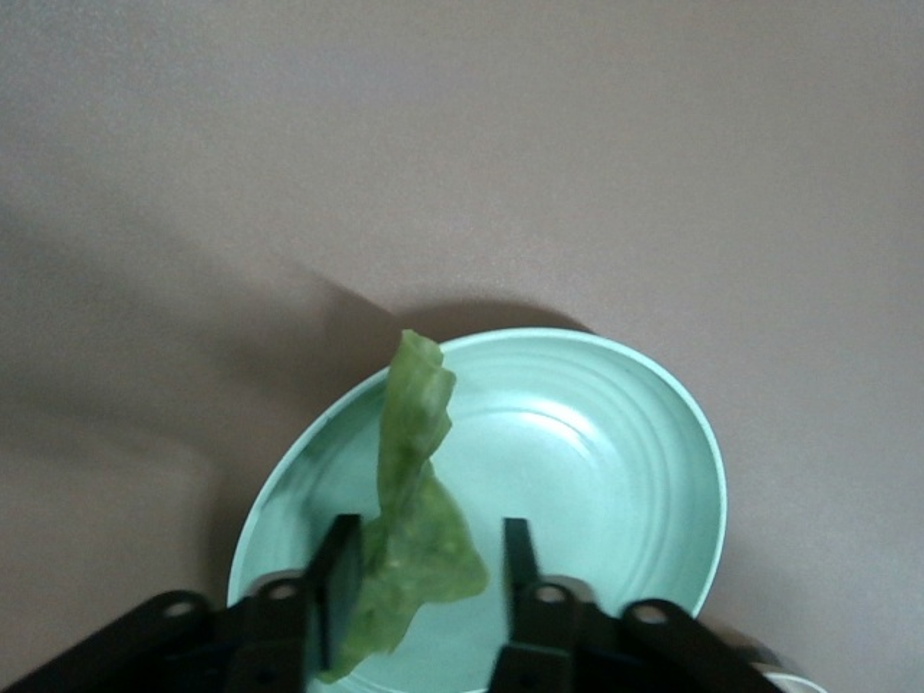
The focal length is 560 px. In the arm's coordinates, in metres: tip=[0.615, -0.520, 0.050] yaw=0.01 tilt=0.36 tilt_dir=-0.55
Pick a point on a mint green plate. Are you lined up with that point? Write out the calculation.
Mint green plate: at (612, 462)
Going straight down, the gripper lands at: (428, 558)
Error right in the picture ≈ 0.084 m
Error up in the picture ≈ -0.001 m
Picture right, in the arm's axes = (cos(yaw), sin(yaw)) = (cos(0.01), sin(0.01)) = (1.000, 0.010)
Picture up, in the arm's axes = (-sin(yaw), cos(yaw)) = (-0.010, 1.000)
Move = error right × picture right + error up × picture up = 0.084 × (1.000, 0.010) + (-0.001) × (-0.010, 1.000) = (0.084, 0.000) m
New position = tip + move = (0.615, -0.520) + (0.084, 0.000) = (0.699, -0.520) m
Distance to move = √(0.084² + 0.000²) = 0.084 m
Lined up (within 0.02 m)? 0.084 ≥ 0.02, so no
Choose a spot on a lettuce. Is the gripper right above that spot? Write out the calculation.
Lettuce: at (415, 527)
Going straight down, the gripper lands at: (428, 558)
Error right in the picture ≈ -0.004 m
Error up in the picture ≈ 0.011 m
Picture right, in the arm's axes = (cos(yaw), sin(yaw)) = (cos(0.01), sin(0.01)) = (1.000, 0.010)
Picture up, in the arm's axes = (-sin(yaw), cos(yaw)) = (-0.010, 1.000)
Move = error right × picture right + error up × picture up = -0.004 × (1.000, 0.010) + 0.011 × (-0.010, 1.000) = (-0.004, 0.011) m
New position = tip + move = (0.615, -0.520) + (-0.004, 0.011) = (0.611, -0.509) m
Distance to move = √((-0.004)² + 0.011²) = 0.012 m
Lined up (within 0.02 m)? 0.012 < 0.02, so yes
